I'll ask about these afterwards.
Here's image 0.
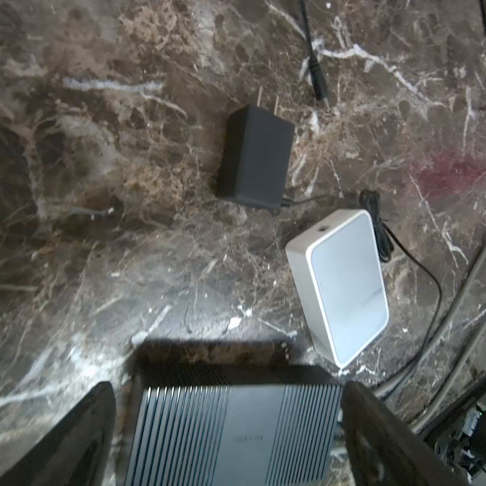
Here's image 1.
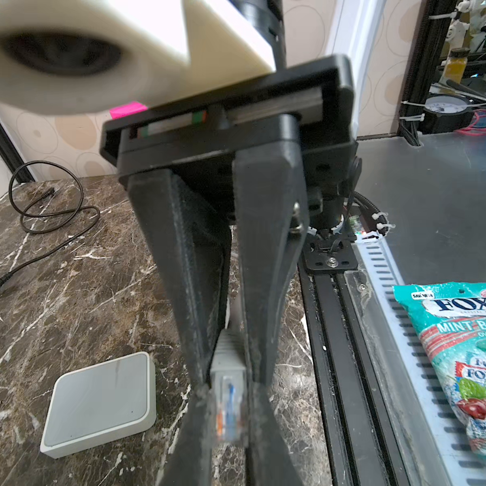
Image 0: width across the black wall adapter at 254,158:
40mm
